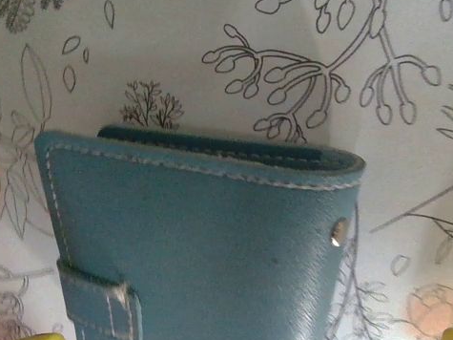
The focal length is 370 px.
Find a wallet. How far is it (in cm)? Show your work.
Pixel: (199, 284)
Opposite edges: (59, 271), (331, 298)
Apparent size = sqrt((331 - 59)**2 + (298 - 271)**2) = 273 px
True size ~ 7.8 cm
Depth = focal length * true size / apparent size = 370 * 7.8 / 273 = 10.6 cm
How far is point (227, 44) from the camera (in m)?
0.089
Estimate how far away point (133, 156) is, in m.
0.085
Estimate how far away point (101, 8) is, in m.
0.091
